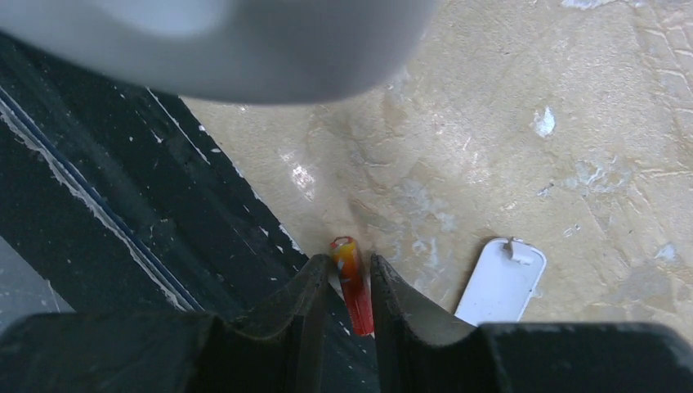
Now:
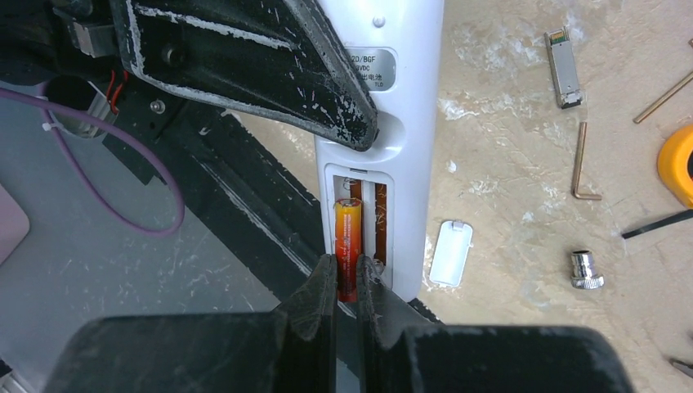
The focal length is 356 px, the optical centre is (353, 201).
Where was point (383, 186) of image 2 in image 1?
moved
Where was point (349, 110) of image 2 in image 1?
moved
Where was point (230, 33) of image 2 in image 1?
moved
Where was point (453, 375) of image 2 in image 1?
on the gripper
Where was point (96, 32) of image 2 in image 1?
moved
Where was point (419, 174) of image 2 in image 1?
moved
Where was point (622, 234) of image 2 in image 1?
out of view
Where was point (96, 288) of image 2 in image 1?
out of view
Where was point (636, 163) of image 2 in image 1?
out of view
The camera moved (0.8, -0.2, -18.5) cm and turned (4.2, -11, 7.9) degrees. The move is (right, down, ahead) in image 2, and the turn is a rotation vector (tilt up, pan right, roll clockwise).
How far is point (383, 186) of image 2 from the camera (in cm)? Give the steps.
Match in image 1: it moved, so can't triangulate
Depth ≈ 13.2 cm
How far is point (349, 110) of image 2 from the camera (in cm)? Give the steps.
Match in image 1: it moved, so can't triangulate
Depth ≈ 10.5 cm
